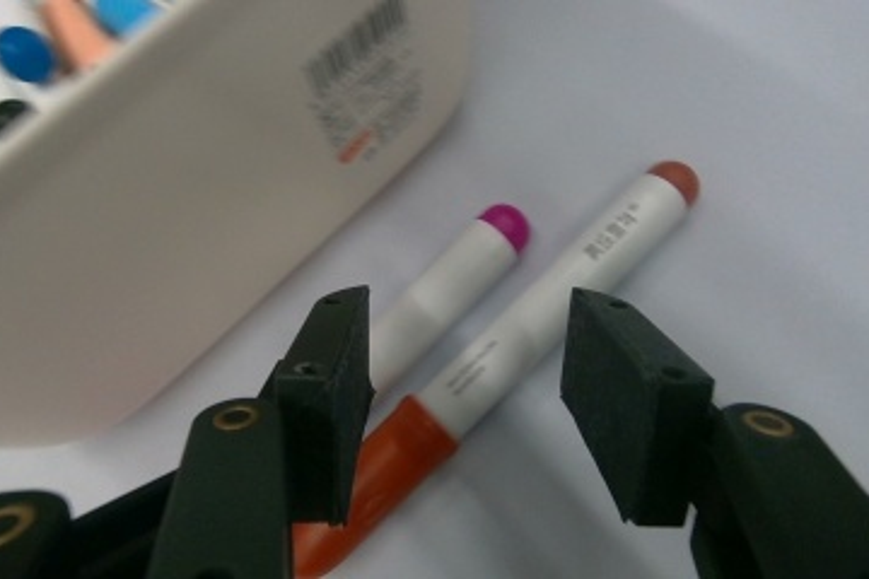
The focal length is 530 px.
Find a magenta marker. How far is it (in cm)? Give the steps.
Position in the image: (474, 259)
Endpoints: (422, 275), (462, 314)
Size in pixels = sqrt((462 - 422)^2 + (314 - 275)^2) = 56 px
Real size ≈ 1.4 cm
Depth = focal length * real size / size in pixels = 530 * 1.4 / 56 = 13.2 cm
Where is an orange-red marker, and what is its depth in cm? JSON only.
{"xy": [619, 237], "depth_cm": 12.7}
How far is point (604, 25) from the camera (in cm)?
16.6
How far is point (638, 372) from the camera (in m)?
0.07
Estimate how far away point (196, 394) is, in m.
0.14
